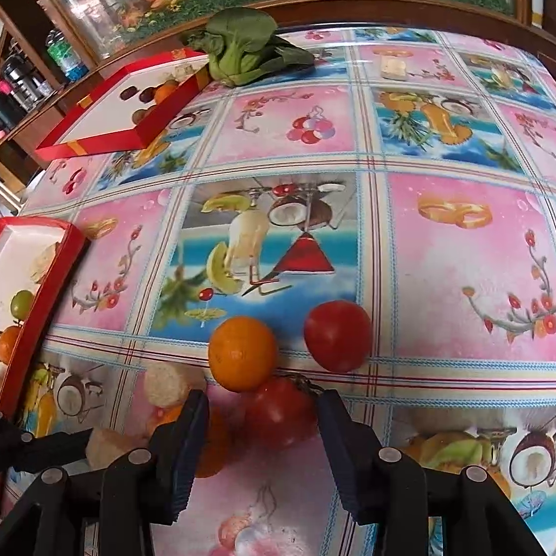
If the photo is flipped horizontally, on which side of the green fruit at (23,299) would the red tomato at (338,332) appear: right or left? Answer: left
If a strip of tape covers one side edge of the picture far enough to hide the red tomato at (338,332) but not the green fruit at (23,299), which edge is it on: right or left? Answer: right
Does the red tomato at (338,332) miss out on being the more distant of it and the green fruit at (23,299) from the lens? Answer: yes
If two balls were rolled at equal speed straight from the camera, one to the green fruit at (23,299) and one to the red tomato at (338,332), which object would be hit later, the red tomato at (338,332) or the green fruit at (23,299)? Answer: the green fruit
